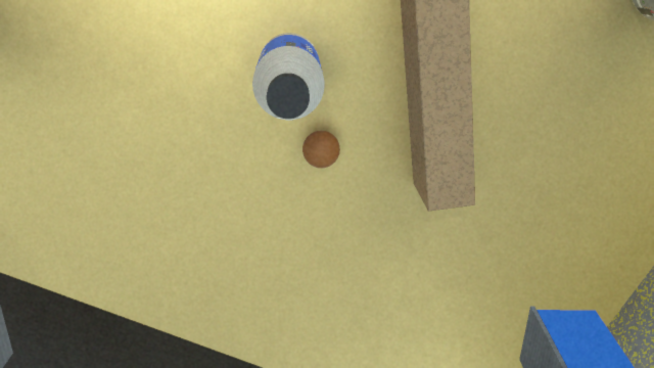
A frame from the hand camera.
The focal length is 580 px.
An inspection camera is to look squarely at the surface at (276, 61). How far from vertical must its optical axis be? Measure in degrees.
63

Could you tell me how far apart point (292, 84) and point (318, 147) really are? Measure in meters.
0.138

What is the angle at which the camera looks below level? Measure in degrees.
69

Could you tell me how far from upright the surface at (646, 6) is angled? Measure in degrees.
0

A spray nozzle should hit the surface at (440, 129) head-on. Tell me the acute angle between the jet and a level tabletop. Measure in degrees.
90

